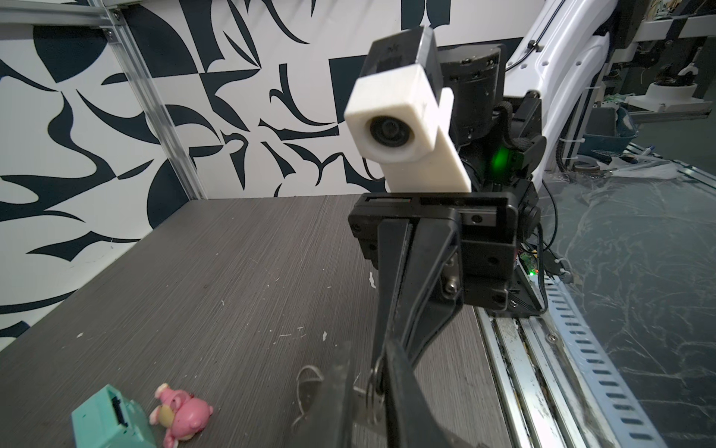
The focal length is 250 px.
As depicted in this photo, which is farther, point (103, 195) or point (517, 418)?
point (103, 195)

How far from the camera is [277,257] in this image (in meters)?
0.487

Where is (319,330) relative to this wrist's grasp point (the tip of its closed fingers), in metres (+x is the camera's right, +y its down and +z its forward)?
(-0.066, 0.104, 0.259)

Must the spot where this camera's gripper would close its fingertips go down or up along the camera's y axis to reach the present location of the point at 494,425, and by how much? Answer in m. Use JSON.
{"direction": "down", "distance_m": 0.149}

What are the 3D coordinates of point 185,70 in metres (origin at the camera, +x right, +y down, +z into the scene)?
(-0.444, -0.328, 0.610)

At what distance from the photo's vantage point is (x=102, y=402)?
245 millimetres

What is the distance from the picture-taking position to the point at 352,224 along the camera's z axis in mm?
167

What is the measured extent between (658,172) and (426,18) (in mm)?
625

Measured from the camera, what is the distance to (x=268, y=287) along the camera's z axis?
1.402 ft

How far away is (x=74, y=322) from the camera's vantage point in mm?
408

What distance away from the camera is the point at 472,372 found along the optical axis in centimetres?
29.3

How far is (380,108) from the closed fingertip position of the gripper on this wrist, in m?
0.088

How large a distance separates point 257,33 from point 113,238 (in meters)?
0.540

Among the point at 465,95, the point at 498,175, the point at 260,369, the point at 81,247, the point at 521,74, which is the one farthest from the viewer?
the point at 81,247

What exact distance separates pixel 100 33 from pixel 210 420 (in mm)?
770

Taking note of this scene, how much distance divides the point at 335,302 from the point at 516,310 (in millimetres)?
257

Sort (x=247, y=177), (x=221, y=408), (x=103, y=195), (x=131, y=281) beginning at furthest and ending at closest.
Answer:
1. (x=247, y=177)
2. (x=103, y=195)
3. (x=131, y=281)
4. (x=221, y=408)

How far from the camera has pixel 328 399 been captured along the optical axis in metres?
0.066

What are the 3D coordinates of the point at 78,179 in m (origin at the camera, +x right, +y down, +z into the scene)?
(-0.589, -0.065, 0.509)

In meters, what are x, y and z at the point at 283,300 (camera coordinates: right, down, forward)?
(-0.134, 0.130, 0.403)

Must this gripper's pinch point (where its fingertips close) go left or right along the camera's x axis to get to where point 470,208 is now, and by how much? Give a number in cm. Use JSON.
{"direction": "right", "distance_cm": 6.0}

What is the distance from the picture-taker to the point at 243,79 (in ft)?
1.996

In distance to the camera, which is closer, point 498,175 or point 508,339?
point 498,175

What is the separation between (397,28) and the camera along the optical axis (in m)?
0.528

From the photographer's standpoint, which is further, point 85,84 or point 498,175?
point 85,84

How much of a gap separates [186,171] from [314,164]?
1.264ft

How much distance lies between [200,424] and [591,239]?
0.612 metres
